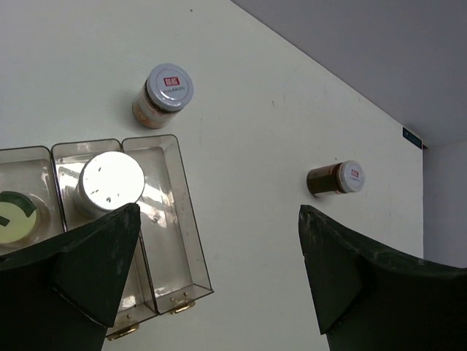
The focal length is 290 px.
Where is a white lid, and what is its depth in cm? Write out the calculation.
Pixel: (169, 84)
Endpoints: (152, 70), (186, 104)
Size in the image = sqrt((186 - 152)**2 + (104 - 70)**2) = 48 px
Actual size ~ 6.0 cm
Distance from the camera = focal length * actual size / size in the image = 290 * 6.0 / 48 = 36.2 cm
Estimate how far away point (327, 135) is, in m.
0.663
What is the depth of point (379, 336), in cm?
7.1
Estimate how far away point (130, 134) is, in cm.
43.4
